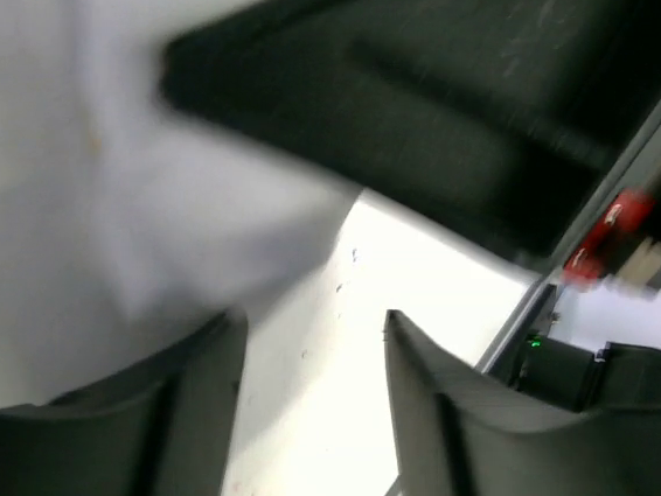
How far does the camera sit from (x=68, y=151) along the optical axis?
0.337 feet

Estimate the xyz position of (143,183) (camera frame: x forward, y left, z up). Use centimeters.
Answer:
(11.8, 4.8, 1.6)

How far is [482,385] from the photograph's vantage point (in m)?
0.085

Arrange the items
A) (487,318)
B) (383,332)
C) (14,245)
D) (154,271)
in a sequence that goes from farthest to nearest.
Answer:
(487,318) → (383,332) → (154,271) → (14,245)

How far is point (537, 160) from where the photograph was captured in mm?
81

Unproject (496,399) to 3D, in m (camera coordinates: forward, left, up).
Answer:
(0.076, -0.028, -0.026)

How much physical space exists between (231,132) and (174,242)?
5.3 centimetres

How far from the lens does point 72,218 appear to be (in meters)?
0.107

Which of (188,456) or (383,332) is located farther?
(383,332)

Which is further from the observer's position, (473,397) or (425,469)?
(425,469)

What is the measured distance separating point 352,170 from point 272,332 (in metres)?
0.098

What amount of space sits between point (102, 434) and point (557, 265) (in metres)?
0.081

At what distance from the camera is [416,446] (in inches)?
4.33

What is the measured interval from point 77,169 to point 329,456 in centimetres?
18.0

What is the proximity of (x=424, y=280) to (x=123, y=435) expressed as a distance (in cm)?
20.7

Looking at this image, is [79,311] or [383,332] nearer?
[79,311]

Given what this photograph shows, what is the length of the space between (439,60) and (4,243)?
96mm

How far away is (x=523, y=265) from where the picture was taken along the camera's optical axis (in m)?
0.085

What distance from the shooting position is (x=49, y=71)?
0.097 meters

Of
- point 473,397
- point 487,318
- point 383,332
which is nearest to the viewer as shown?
point 473,397

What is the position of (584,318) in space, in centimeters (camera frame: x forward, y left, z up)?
(69.7, -39.3, -10.9)

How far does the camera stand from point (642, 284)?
0.085 meters

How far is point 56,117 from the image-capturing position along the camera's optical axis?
99 millimetres
